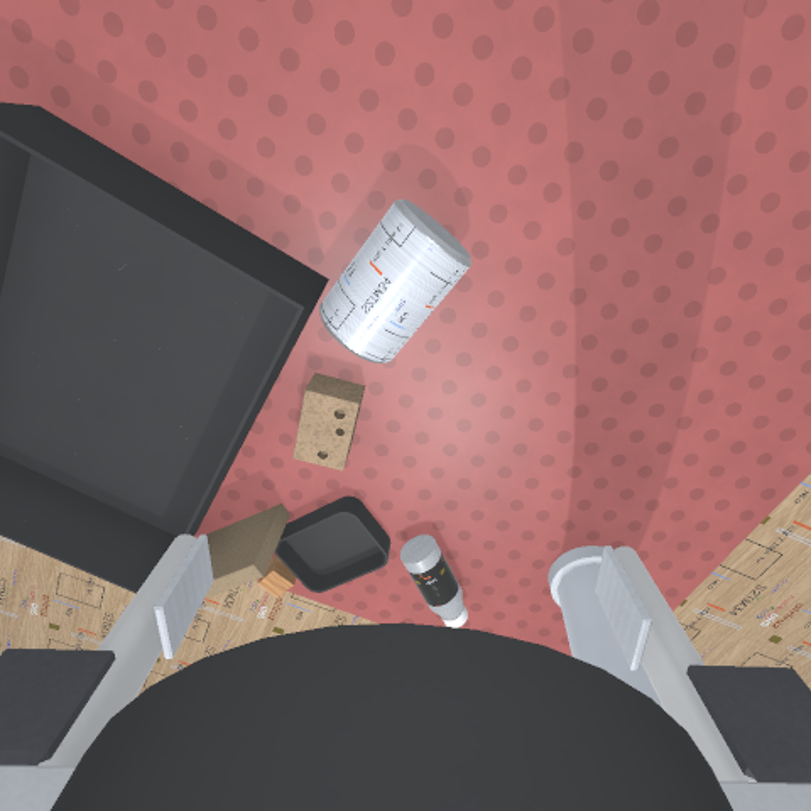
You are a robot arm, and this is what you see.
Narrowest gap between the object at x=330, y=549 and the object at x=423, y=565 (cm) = 1.3
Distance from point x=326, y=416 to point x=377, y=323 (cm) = 11.9
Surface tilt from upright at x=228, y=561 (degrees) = 0
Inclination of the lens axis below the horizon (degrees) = 63
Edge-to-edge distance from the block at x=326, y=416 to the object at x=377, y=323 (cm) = 5.0
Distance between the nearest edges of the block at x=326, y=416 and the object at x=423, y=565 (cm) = 13.0
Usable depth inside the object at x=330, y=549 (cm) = 2.4
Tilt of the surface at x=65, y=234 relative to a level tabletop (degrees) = 0
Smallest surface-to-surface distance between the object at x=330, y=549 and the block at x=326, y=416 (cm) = 5.9
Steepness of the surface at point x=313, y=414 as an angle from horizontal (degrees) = 0
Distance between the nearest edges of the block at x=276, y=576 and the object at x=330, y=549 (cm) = 0.8
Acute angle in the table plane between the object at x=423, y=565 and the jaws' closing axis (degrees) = 64
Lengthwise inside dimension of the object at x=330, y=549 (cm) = 10.4
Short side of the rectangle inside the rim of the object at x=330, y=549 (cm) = 8.0
